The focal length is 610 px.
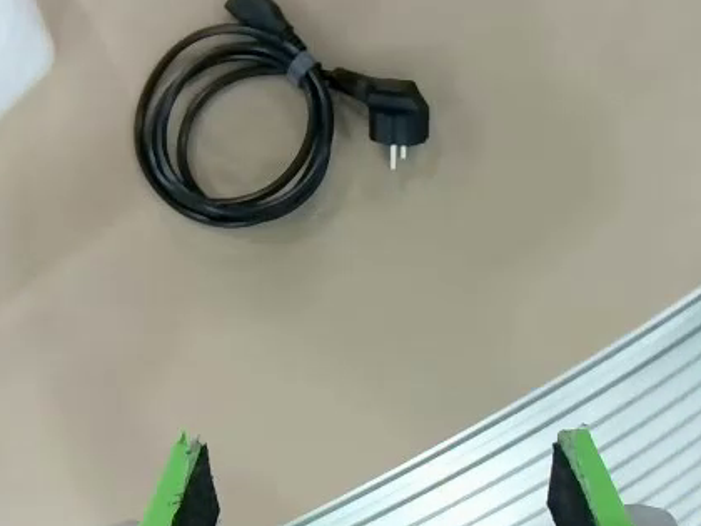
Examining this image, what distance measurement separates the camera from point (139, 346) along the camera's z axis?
0.39m

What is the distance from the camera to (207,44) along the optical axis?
376 mm

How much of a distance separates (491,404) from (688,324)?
0.951 ft

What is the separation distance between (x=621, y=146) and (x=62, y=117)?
0.39 metres

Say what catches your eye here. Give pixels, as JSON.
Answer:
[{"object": "tied power cord coil", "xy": [234, 122]}]

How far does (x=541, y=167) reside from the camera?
0.39 metres

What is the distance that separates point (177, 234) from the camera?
387 millimetres

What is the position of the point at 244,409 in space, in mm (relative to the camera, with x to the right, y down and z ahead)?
(-73, 99, 400)

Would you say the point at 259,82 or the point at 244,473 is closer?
the point at 259,82

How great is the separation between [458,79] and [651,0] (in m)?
0.17

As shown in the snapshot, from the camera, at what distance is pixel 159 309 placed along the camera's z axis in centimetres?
39.1

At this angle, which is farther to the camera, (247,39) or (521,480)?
(521,480)

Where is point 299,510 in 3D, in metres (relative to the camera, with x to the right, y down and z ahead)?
(-0.038, 0.177, 0.409)

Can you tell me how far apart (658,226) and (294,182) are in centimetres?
25.7

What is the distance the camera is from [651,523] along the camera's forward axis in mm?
97

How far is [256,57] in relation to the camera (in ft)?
1.20

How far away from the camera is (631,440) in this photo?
56.4 cm

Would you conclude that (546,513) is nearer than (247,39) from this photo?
No
